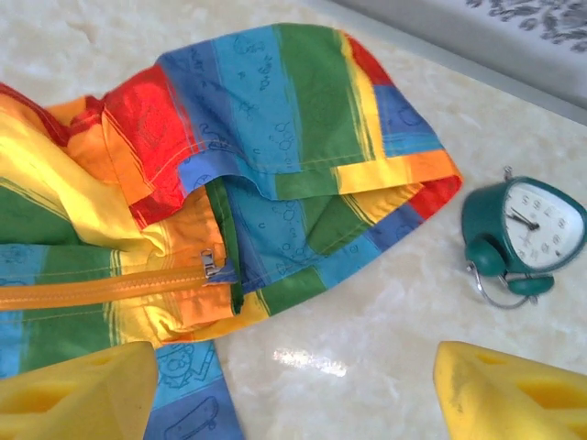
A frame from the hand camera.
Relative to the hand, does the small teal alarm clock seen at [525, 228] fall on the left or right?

Right

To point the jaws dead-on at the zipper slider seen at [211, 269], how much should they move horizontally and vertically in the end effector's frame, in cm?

Left: 5.9 centimeters / down: 7.0 centimeters

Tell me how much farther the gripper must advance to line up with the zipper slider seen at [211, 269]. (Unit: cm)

15.1 centimeters

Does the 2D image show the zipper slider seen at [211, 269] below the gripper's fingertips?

No

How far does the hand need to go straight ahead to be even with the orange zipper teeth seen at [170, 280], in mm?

142 millimeters

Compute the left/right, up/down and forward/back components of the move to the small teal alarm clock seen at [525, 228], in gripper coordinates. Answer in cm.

Right: 19.5 centimeters / down: 6.2 centimeters / forward: 20.0 centimeters

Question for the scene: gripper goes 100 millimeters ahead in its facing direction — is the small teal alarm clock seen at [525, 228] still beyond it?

Yes

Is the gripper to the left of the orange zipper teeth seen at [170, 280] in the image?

No

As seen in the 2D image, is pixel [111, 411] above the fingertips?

No

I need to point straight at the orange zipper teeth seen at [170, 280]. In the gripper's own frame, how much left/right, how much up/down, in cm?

Left: 8.7 centimeters / down: 7.3 centimeters

